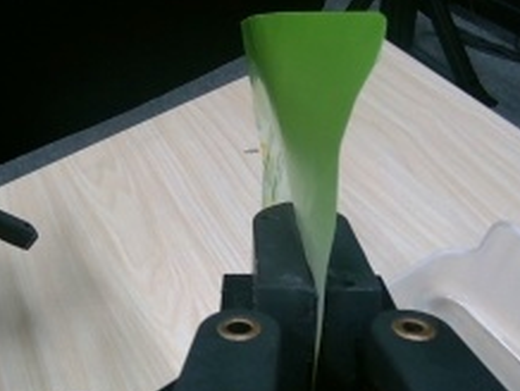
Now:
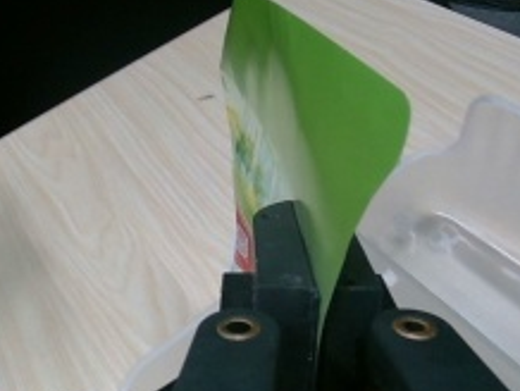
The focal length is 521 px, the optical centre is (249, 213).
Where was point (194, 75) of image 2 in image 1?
[240, 125]
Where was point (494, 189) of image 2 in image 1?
[502, 291]
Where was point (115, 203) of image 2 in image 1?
[166, 243]
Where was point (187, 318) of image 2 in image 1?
hidden
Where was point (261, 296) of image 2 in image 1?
on the gripper
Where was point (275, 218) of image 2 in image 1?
on the gripper
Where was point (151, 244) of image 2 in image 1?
[198, 287]
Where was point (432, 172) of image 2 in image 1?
[452, 267]
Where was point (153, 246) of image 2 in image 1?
[200, 289]
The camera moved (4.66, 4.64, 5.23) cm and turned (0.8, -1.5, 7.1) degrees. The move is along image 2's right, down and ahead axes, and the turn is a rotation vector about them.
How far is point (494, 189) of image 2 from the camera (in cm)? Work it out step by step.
Match in image 1: (502, 291)
Lens distortion: small
With the camera's turn undone = (502, 291) rotated by (-0.8, 1.5, -7.1) degrees = (528, 266)
Shift in y = 266 − 189 = 77 px
Pixels from centre = 266 − 213 = 53 px
Depth = (focal length × move down − pixels from centre × move ahead) / shift = (521 × 4.64 − 53 × 5.23) / 77 = (2417.44 − 277.19) / 77 = 2140.25 / 77 = 27.8 cm
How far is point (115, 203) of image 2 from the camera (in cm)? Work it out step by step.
Match in image 1: (166, 243)
Lens distortion: small
With the camera's turn undone = (166, 243) rotated by (-0.8, 1.5, -7.1) degrees = (185, 259)
Shift in x = 185 − 115 = 70 px
Pixels from centre = 185 − 249 = -64 px
Depth = (focal length × move right − pixels from centre × move ahead) / shift = (521 × 4.66 − (-64) × 5.23) / 70 = (2427.86 − (-334.72)) / 70 = 2762.58 / 70 = 39.5 cm
